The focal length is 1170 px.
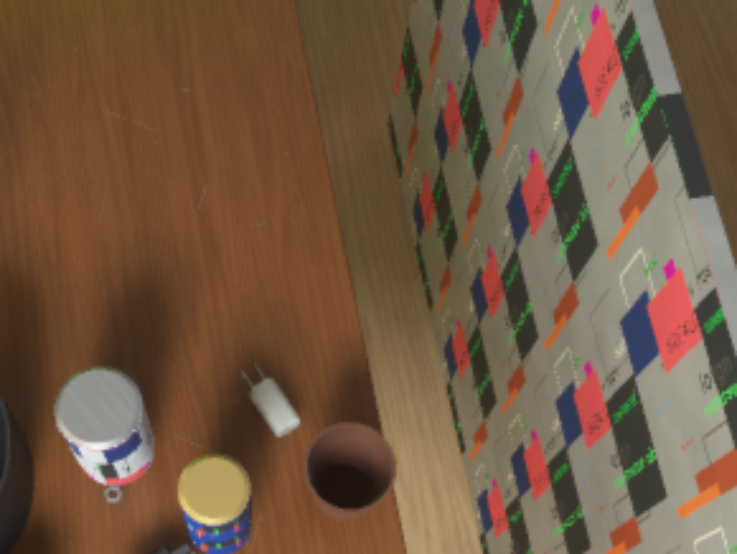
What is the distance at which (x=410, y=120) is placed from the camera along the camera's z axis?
190.4 cm

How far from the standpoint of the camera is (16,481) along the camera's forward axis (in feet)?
2.872

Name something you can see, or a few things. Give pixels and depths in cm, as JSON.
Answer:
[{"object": "can", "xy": [217, 504], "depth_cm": 82.6}, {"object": "cup", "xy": [349, 471], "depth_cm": 97.7}]

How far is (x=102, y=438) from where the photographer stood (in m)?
0.850

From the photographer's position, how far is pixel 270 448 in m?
0.983

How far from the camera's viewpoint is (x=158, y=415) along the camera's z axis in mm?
986

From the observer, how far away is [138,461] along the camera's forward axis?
36.28 inches
